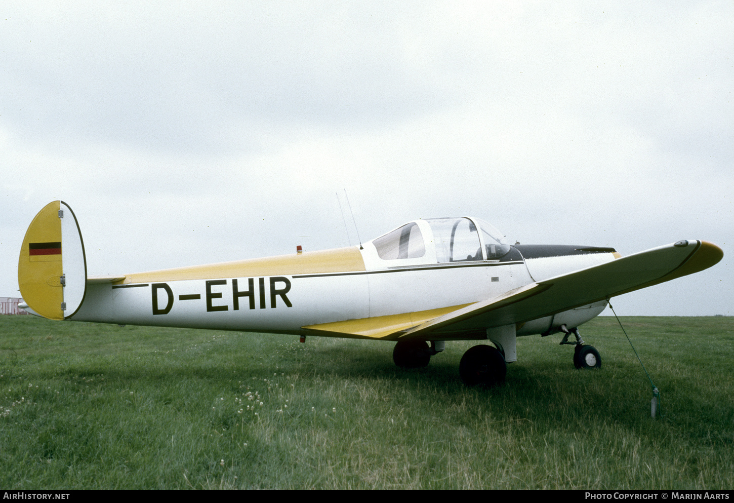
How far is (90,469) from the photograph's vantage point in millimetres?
2428

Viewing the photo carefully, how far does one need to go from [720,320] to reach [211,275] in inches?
914

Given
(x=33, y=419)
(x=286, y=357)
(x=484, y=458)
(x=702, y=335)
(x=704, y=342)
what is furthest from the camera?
(x=702, y=335)

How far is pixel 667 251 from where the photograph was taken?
9.11ft

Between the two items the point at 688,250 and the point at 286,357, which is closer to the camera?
the point at 688,250

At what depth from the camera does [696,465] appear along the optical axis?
2697mm

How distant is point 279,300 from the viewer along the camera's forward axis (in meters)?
4.89

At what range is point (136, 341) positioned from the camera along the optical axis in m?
10.0

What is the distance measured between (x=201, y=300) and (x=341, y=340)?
19.0ft

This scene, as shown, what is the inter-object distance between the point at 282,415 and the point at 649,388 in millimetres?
4404

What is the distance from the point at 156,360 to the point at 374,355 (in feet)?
12.5

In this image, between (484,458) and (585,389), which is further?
(585,389)

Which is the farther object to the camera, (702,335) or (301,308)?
(702,335)

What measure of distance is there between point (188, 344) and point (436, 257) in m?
6.81

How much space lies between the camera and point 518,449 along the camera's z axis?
9.37 ft

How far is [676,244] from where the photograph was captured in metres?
2.67

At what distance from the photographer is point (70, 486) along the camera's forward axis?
7.47 feet

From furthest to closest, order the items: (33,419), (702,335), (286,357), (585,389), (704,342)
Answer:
(702,335)
(704,342)
(286,357)
(585,389)
(33,419)

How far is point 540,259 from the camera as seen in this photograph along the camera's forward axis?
5.42 metres

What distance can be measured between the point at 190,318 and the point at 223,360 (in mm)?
1804

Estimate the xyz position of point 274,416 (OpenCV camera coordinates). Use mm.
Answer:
(-820, 1460, 3420)

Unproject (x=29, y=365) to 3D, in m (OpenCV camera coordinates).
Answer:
(-5.13, 1.74, 5.85)

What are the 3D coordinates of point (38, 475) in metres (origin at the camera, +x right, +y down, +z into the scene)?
(-2.02, 1.38, 2.37)
